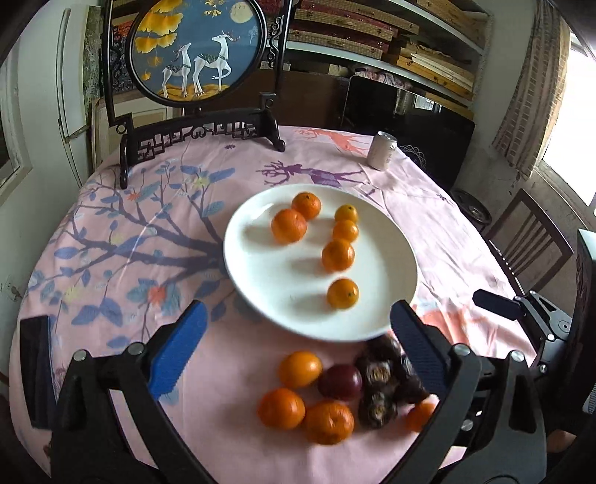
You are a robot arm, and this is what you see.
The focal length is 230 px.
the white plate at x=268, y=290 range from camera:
10 in.
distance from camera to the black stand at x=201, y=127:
18 in.
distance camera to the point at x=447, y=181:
53 in.
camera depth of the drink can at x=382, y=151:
20 in.
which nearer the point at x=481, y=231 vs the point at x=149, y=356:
The point at x=149, y=356.
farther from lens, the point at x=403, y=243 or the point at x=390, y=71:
The point at x=390, y=71.
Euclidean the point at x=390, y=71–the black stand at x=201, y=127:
47 in.
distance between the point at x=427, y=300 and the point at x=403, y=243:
4 in.
